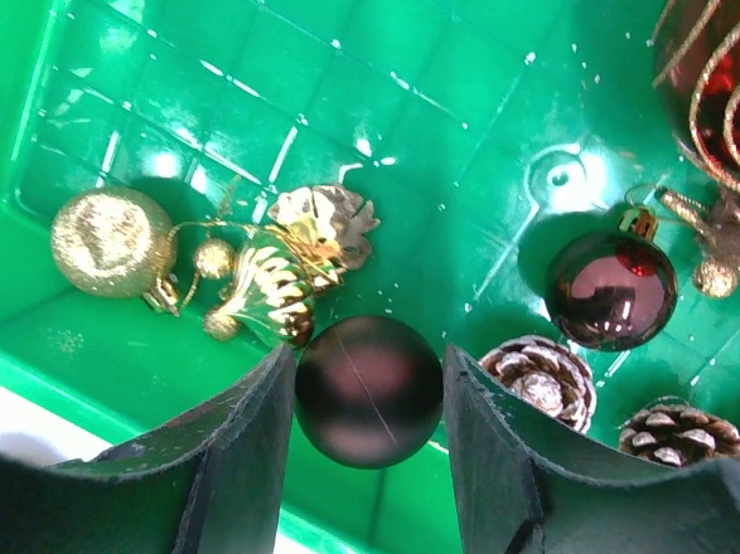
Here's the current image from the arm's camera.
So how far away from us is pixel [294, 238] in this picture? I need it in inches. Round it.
~6 inches
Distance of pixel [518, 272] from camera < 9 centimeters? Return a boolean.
false
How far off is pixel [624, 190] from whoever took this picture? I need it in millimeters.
~156 millimeters
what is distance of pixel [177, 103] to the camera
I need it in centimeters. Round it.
~17 centimeters
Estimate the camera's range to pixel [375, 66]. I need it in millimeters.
~155 millimeters
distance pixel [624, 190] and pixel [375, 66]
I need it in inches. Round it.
~3 inches
